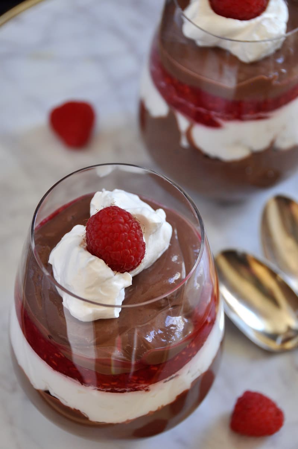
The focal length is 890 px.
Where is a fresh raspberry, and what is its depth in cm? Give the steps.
Position in the image: (115, 239)
Opposite edges: (97, 212), (136, 267)
Span in the image = sqrt((136 - 97)^2 + (267 - 212)^2) = 67 px
Real span: about 2.5 cm
Depth = focal length * real span / span in the image = 890 * 2.5 / 67 = 33.2 cm
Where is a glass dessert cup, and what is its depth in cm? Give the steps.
Position in the image: (129, 345)
Opposite edges: (115, 438), (122, 166)
Span in the image = sqrt((122 - 115)^2 + (438 - 166)^2) = 272 px
Real span: about 10.4 cm
Depth = focal length * real span / span in the image = 890 * 10.4 / 272 = 34.0 cm
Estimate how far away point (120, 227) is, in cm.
32.9
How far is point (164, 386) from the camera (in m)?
0.34
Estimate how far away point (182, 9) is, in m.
0.43
